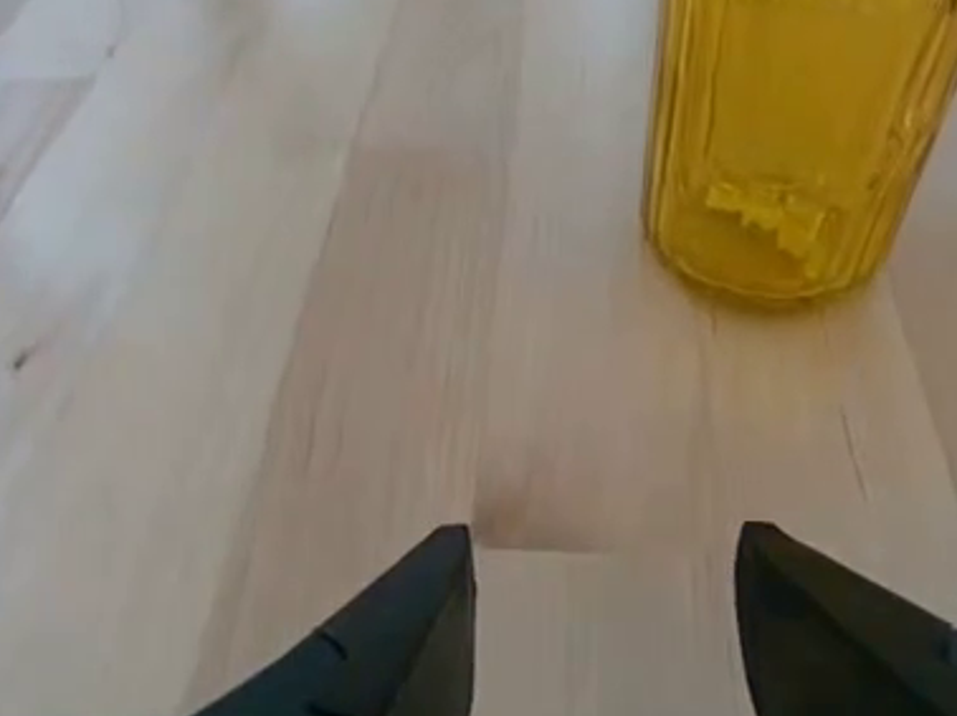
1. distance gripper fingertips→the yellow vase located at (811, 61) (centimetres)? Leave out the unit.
10.3
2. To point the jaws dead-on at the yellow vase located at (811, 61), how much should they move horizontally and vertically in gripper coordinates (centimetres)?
right 4.1; up 6.7
